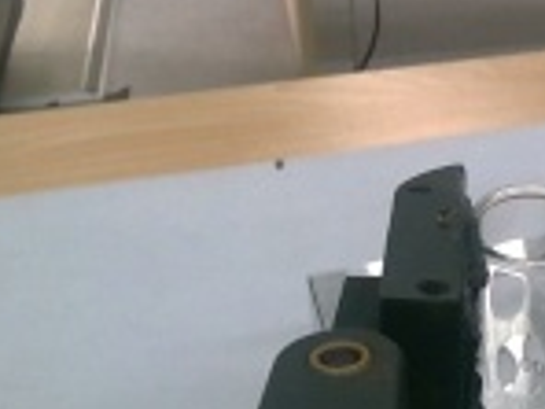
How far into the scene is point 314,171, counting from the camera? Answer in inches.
14.0 in
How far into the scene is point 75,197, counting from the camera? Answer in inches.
14.1 in
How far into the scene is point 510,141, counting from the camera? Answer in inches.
14.1 in
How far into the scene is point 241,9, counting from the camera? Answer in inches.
82.0 in
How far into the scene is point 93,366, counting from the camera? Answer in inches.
11.2 in
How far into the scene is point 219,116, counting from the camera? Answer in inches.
17.1 in
